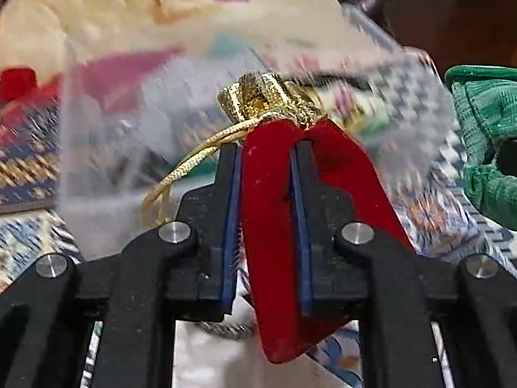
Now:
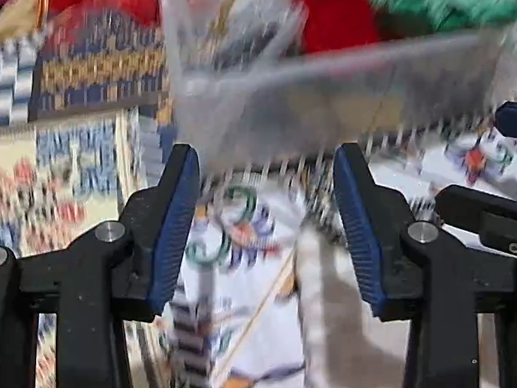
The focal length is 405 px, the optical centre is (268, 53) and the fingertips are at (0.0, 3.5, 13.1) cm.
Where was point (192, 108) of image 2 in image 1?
[82, 221]
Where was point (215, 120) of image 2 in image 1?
[103, 228]
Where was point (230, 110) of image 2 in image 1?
[119, 220]
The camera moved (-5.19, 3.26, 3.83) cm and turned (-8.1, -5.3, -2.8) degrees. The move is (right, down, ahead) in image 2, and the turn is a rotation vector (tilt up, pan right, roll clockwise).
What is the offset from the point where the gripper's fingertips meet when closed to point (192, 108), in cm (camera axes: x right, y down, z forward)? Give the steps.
Same point in image 1: (82, 221)
Lens distortion: too large to triangulate
Depth: about 15.0 cm
Right of the camera = (x - centre x) * depth / focal length = (192 - 268) * 15.0 / 405 = -2.8 cm
Down from the camera = (y - centre y) * depth / focal length = (108 - 53) * 15.0 / 405 = 2.0 cm
Offset = (right, down, depth) - fingertips = (-2.8, 2.0, 15.0) - (0.0, 3.5, 13.1) = (-2.8, -1.5, 1.9) cm
If I closed now, would that point be between the fingertips? no
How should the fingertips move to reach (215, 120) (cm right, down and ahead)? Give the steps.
Same point in image 1: (103, 228)
Lens distortion: too large to triangulate
Depth: about 16.0 cm
Right of the camera = (x - centre x) * depth / focal length = (215 - 268) * 16.0 / 405 = -2.1 cm
Down from the camera = (y - centre y) * depth / focal length = (120 - 53) * 16.0 / 405 = 2.6 cm
Offset = (right, down, depth) - fingertips = (-2.1, 2.6, 16.0) - (0.0, 3.5, 13.1) = (-2.1, -0.9, 2.9) cm
If I closed now, would that point be between the fingertips? no
